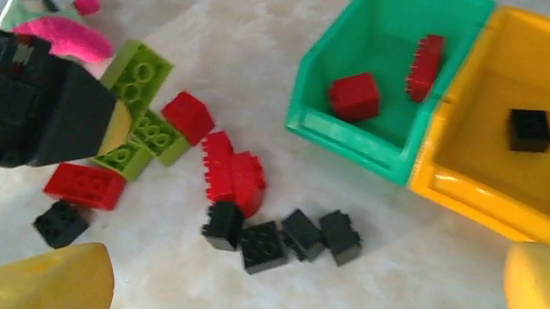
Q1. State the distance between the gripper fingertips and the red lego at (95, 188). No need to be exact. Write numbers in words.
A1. Fourteen inches

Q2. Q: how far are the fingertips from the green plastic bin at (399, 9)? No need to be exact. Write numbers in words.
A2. Fifteen inches

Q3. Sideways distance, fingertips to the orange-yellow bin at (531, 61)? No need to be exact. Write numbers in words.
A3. Eight inches right

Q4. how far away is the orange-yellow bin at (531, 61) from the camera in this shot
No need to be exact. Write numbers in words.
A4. Sixteen inches

